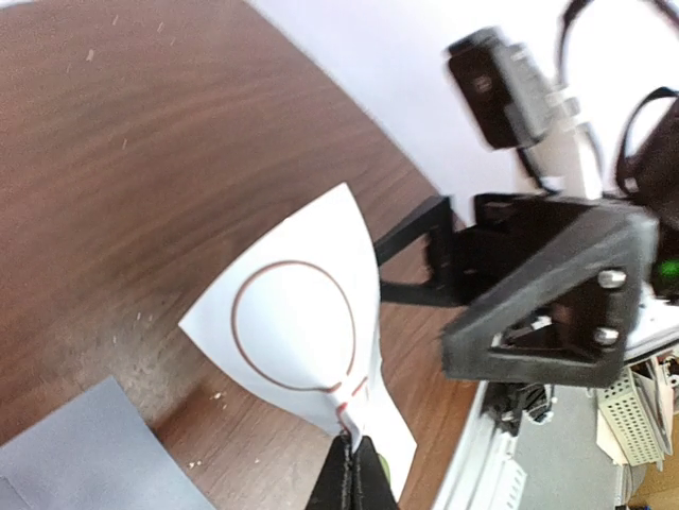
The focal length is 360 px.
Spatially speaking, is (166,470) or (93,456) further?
(166,470)

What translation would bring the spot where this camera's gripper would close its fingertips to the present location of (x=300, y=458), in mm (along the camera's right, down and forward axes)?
(-35, 80, 129)

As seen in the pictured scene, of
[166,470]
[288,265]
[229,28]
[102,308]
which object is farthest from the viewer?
[229,28]

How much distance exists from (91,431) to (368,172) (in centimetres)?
38.4

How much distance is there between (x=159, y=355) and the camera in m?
0.20

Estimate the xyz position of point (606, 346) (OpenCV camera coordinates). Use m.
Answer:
(0.092, 0.029, 0.103)

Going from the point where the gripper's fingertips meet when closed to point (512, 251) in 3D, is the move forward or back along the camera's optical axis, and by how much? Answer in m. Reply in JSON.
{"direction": "forward", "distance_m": 0.074}

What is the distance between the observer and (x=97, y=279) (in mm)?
194

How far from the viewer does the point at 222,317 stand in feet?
0.27

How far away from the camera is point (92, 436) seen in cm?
15.1

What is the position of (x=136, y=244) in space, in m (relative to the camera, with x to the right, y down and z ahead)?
(-0.150, -0.015, 0.222)

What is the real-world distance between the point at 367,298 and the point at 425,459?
25.5 cm

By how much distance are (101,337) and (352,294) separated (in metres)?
0.18

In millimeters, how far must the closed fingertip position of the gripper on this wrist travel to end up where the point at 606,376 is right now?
94

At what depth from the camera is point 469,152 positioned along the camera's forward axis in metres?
0.50

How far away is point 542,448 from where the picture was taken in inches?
15.12

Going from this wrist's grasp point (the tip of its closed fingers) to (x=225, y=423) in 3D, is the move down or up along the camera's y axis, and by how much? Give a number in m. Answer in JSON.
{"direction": "down", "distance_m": 0.048}

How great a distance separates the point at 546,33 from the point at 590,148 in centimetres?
38.9

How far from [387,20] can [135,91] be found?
0.39 meters

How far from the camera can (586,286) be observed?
106mm

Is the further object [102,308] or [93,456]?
[102,308]

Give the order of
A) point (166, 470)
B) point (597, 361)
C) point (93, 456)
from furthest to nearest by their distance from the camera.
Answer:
point (166, 470) > point (93, 456) > point (597, 361)

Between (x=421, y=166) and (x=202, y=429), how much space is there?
1.499ft

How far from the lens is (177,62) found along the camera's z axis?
0.32m

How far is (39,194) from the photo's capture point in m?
0.19

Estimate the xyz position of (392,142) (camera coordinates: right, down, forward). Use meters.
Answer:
(0.063, -0.180, 0.501)

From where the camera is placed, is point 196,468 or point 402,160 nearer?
point 196,468
